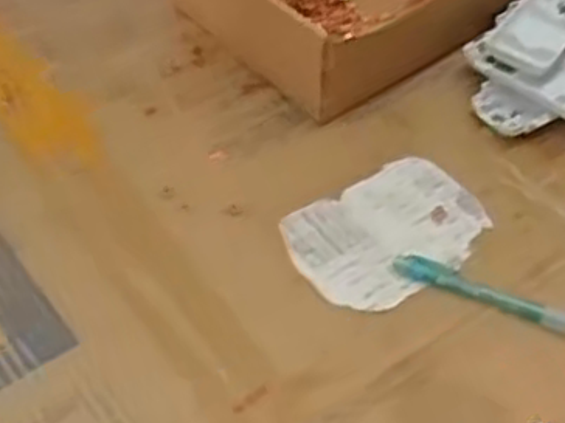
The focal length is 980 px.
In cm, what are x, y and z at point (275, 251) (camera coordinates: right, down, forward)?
(-0.4, 2.3, 55.5)

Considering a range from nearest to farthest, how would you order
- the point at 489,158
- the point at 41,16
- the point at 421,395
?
1. the point at 421,395
2. the point at 489,158
3. the point at 41,16

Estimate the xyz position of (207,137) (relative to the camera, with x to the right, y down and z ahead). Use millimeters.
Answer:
(-46, -46, 605)

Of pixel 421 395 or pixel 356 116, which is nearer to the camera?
pixel 421 395

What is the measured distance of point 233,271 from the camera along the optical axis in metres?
0.55

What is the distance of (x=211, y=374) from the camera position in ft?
1.65

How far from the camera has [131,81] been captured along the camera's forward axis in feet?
2.08

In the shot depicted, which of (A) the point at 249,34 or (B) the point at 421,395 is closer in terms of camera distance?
(B) the point at 421,395

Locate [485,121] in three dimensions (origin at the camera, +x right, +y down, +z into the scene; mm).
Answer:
(129, -57, 616)

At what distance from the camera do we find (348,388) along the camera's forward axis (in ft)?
1.65

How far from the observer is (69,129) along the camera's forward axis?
604 millimetres

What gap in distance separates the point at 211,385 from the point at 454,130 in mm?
232

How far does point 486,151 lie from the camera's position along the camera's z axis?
60.8 centimetres

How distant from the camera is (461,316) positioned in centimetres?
52.7

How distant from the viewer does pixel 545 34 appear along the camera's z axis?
62.7 cm

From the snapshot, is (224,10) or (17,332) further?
(224,10)

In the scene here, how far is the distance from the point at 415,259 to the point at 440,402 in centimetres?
8.6

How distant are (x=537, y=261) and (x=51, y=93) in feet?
1.04

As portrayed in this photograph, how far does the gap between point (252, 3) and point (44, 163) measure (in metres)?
0.16

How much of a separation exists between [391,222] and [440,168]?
0.06 meters

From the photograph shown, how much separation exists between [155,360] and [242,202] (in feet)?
0.38

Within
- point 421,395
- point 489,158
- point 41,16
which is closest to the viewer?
point 421,395

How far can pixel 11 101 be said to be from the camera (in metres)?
0.62
